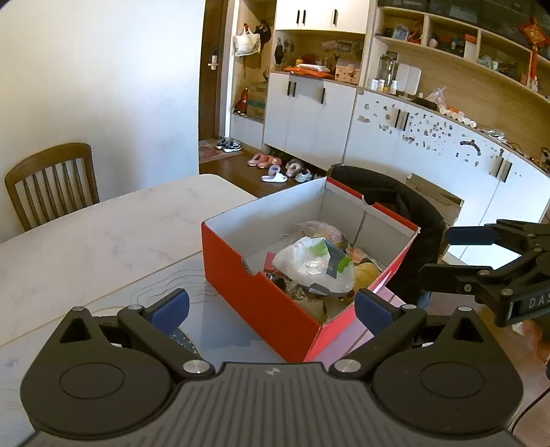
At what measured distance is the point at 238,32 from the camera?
2.29 m

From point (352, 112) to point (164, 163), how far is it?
4.722ft

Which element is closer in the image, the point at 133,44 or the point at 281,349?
the point at 281,349

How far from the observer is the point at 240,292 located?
0.32 metres

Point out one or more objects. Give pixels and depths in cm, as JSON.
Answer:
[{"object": "grey mat", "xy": [193, 275], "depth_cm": 39.6}, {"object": "red shoebox", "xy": [258, 303], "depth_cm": 29.2}, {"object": "white plastic bag", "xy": [309, 261], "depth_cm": 31.4}, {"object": "pale marble table", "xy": [103, 234], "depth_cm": 43.9}]

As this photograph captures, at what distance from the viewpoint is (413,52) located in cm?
145.1

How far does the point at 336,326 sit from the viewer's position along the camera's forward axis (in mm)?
265

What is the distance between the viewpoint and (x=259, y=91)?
2.44m

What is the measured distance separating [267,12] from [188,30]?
2.10 metres

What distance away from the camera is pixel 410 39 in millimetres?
1317

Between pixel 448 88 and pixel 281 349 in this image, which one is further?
pixel 448 88

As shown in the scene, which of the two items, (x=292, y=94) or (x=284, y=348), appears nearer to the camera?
(x=284, y=348)

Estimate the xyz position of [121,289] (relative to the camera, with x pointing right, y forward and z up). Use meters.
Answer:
(-0.239, 0.348, -0.094)

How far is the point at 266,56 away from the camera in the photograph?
2.47 m

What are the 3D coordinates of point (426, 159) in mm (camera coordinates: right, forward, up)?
(1072, 1516, 486)

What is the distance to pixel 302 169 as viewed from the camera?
2407 mm

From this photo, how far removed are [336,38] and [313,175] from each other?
1.39 meters

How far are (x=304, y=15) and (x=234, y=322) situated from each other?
2.44 meters
